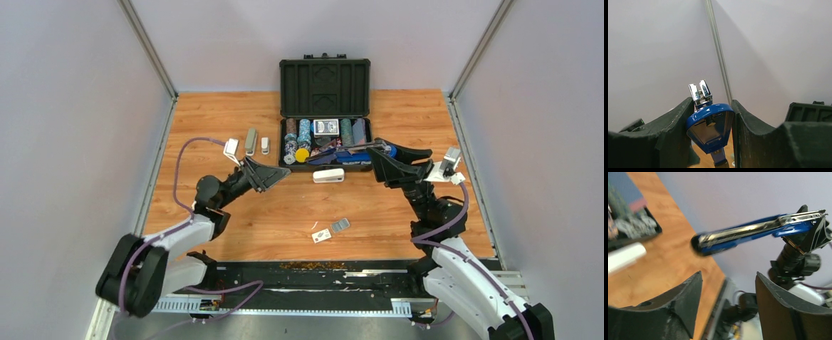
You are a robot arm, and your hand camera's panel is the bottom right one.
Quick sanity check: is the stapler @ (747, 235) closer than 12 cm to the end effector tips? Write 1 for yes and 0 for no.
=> 1
